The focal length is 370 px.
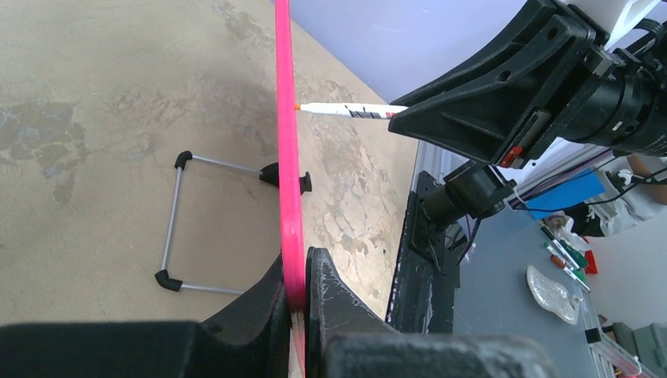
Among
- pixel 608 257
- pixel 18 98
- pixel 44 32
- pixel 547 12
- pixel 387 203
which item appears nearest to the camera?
pixel 547 12

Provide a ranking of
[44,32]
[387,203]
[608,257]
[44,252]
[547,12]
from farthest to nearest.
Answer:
[608,257], [387,203], [44,32], [44,252], [547,12]

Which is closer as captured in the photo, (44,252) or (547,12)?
(547,12)

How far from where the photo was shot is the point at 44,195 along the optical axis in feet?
1.019

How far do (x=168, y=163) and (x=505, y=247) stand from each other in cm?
68.5

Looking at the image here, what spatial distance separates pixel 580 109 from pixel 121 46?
0.483 m

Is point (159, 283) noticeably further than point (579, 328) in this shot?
No

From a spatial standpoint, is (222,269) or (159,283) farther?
(222,269)

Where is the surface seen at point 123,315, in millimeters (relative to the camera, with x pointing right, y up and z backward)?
(-175, -105, -300)

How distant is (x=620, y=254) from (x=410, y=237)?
3.458 feet

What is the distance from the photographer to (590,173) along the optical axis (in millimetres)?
806

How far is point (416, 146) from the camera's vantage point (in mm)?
784

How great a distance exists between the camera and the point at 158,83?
451mm

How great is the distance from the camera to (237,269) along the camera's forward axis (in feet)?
1.264

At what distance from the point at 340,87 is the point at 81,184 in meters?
0.496

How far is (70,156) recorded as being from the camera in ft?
1.121

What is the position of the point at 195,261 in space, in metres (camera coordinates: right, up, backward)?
(-0.138, -0.072, -0.363)

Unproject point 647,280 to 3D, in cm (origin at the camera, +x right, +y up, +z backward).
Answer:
(100.5, -29.4, -118.0)

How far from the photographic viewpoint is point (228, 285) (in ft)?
1.216

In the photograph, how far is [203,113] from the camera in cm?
47.1

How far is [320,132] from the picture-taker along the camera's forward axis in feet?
1.969

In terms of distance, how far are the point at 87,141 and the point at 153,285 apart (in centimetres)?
16.1

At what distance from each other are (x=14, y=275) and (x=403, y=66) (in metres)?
0.736
